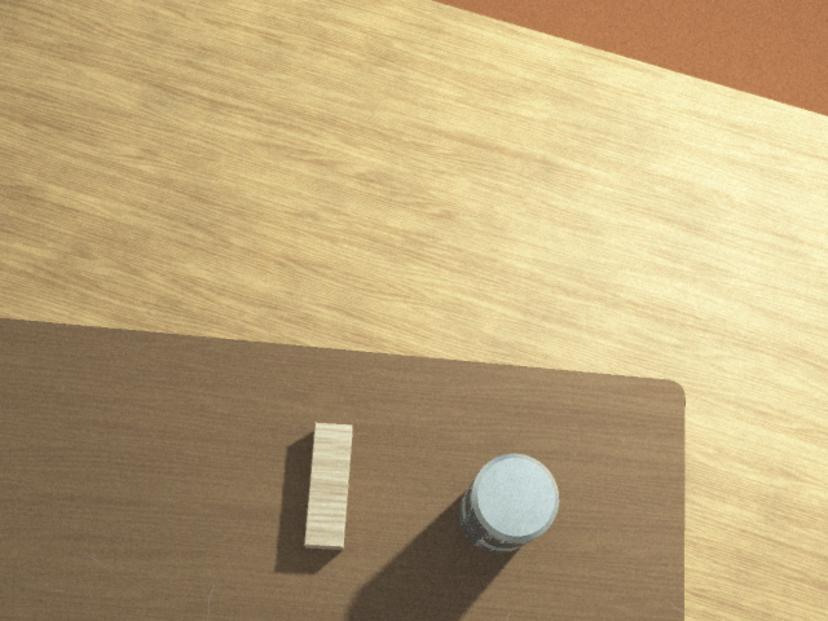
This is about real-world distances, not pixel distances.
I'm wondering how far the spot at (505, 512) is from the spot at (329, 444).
6.9 in
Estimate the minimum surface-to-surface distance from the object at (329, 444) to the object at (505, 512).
3.8 in
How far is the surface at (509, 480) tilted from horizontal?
0 deg
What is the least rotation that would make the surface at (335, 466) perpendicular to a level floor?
90 deg
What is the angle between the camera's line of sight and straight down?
18 deg
